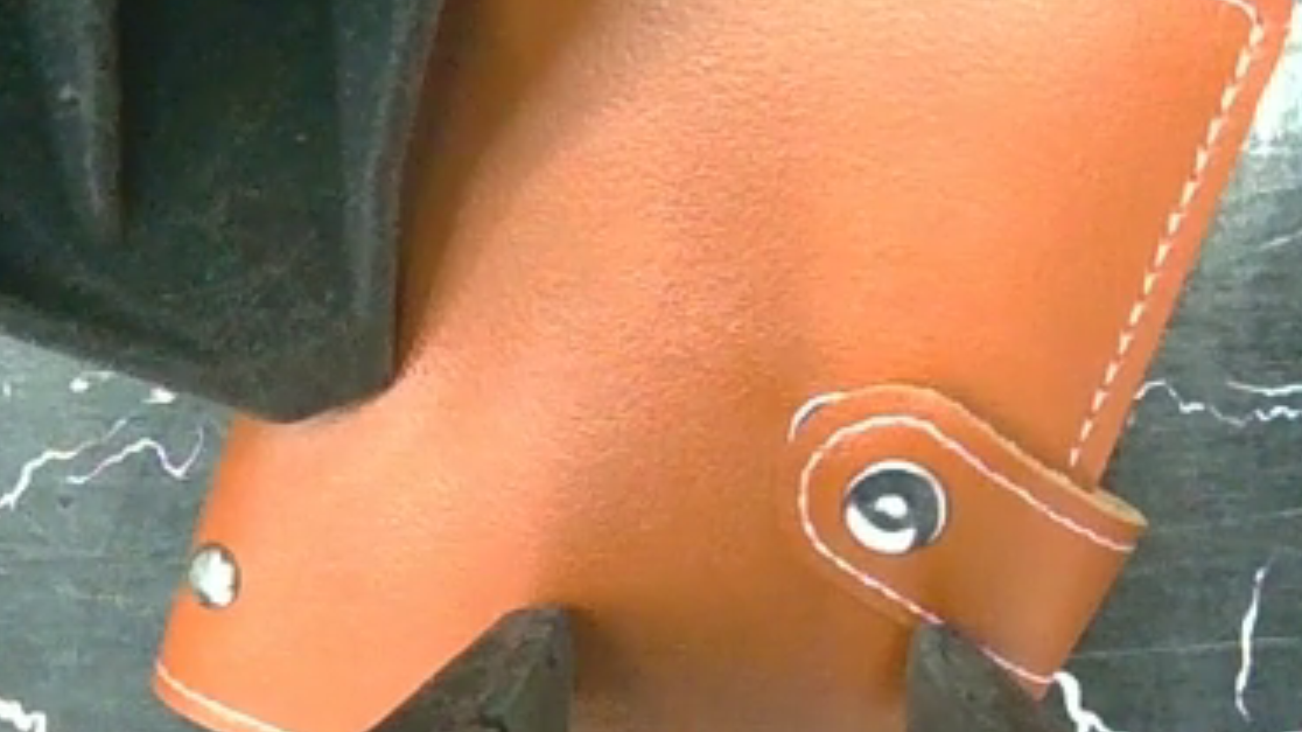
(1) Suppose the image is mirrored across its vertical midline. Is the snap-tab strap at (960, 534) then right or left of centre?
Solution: left
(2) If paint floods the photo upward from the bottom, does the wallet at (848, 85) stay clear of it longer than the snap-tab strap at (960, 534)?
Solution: yes
